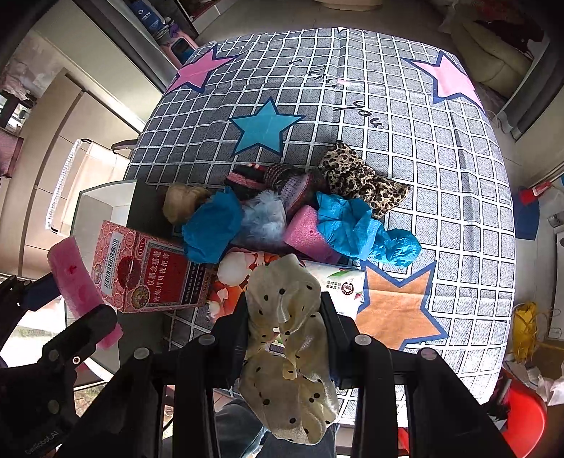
Query: Not the pixel distance, the real one: how far is the spot at pixel (x=116, y=227) from the spot at pixel (x=384, y=347)? (Unit: metres) Roughly is fine. Answer in JSON.
Result: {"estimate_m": 0.23}
Query: Not the pixel distance, the real one: how far is the spot at pixel (x=267, y=356) from the spot at pixel (x=211, y=339)? (Unit: metres) Roughly is fine. Answer in JSON.
Result: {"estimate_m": 0.03}
Query: Not the pixel distance, the real one: how far is the spot at pixel (x=326, y=166) from the spot at pixel (x=171, y=75)? (Unit: metres) Roughly is fine. Answer in JSON.
Result: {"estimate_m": 1.47}
